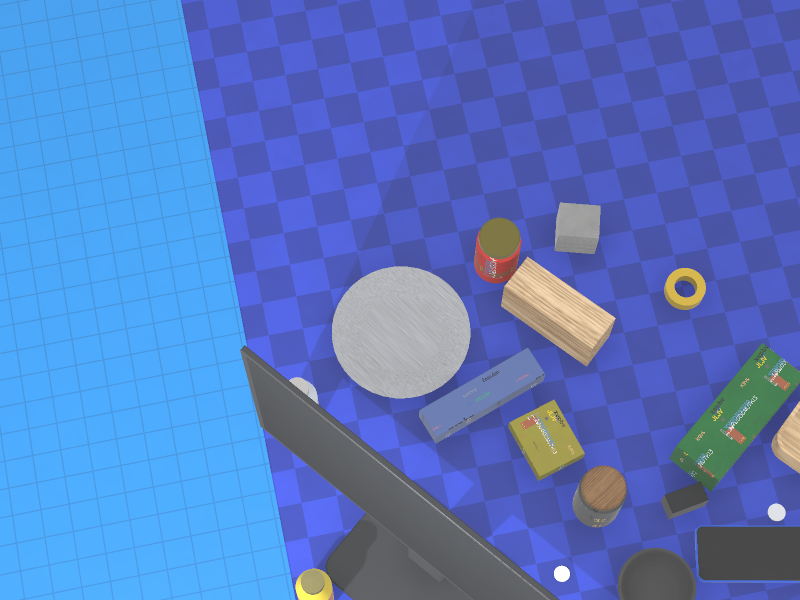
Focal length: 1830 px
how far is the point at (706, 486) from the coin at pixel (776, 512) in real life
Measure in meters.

around 0.10 meters

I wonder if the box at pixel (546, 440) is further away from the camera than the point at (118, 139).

no

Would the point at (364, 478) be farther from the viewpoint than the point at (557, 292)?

no

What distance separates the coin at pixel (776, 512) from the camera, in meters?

around 2.48 meters

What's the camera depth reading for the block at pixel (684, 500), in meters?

around 2.45 meters

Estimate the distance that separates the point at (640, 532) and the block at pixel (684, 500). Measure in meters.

around 0.08 meters

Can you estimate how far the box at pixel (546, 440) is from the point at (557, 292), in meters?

around 0.20 meters

